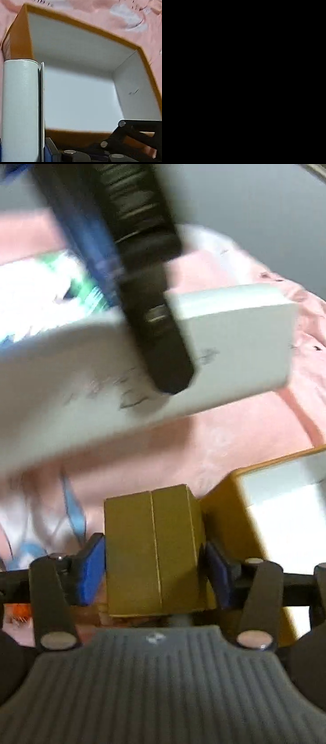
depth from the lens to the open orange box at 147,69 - 48.2cm
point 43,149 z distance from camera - 12.8cm
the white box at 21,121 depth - 12.8cm
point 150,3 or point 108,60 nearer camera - point 108,60
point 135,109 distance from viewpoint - 49.5cm
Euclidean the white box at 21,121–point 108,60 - 41.9cm
